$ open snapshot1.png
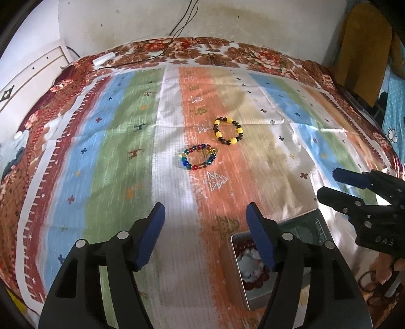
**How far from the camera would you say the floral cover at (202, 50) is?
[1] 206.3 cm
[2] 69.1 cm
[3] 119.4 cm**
[2] 69.1 cm

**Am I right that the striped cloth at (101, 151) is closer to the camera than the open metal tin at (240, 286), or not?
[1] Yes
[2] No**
[2] No

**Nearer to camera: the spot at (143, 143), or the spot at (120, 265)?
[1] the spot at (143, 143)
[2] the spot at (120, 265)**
[2] the spot at (120, 265)

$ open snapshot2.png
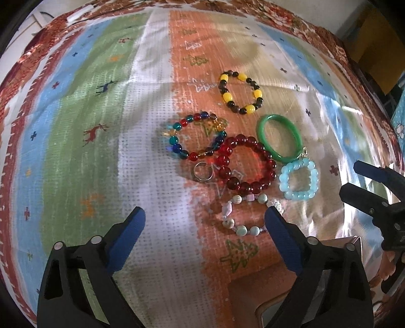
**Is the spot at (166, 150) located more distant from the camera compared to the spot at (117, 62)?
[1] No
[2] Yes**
[1] No

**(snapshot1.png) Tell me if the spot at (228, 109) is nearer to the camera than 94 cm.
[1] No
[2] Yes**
[2] Yes

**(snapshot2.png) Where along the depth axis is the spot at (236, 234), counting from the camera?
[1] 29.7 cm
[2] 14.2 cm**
[2] 14.2 cm

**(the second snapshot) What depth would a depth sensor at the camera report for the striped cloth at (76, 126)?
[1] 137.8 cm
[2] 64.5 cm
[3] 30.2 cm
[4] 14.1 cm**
[4] 14.1 cm

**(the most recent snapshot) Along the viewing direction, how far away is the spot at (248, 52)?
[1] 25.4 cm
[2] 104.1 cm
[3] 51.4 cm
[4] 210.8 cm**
[1] 25.4 cm

